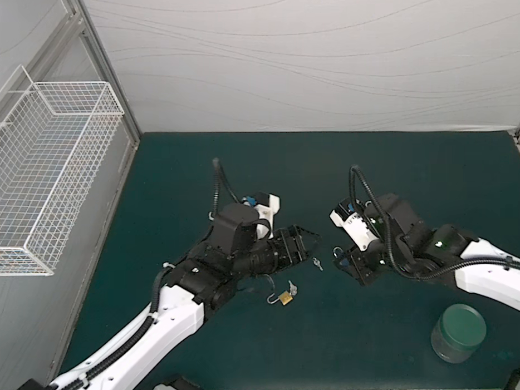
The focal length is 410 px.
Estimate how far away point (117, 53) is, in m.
1.055
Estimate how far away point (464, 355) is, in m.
0.814
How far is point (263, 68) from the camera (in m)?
1.099
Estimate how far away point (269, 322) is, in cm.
89.3
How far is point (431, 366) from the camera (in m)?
0.832
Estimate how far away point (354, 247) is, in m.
0.719
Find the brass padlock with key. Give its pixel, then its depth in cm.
(285, 297), 90.4 cm
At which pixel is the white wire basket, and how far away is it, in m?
(9, 204), 0.691 m
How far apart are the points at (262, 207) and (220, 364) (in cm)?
35.3
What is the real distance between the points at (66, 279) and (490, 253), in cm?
89.1
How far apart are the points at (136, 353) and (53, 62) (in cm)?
65.3
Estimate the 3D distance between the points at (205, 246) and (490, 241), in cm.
41.4
